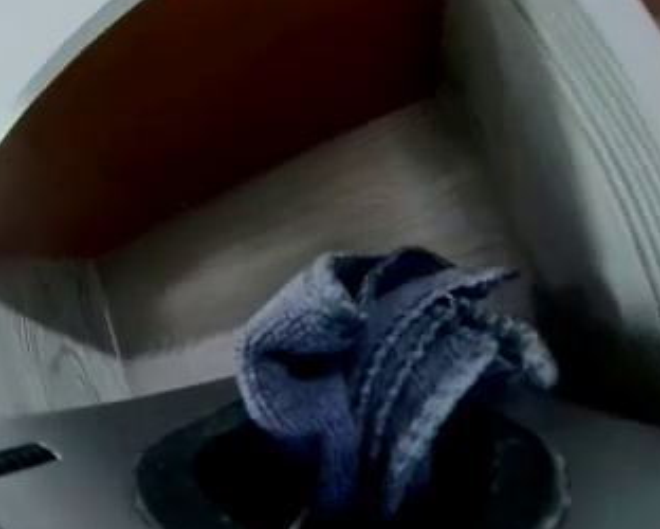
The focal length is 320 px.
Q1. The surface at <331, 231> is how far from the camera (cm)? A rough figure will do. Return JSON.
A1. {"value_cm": 19}

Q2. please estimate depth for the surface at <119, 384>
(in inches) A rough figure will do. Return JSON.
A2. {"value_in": 10}

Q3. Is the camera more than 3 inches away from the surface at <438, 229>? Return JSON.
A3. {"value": true}

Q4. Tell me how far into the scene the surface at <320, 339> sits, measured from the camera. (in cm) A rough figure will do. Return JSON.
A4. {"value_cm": 7}

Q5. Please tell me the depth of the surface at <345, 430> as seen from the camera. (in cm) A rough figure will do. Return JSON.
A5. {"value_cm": 7}

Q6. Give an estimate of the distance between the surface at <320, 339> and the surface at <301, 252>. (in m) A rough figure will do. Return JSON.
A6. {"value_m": 0.13}

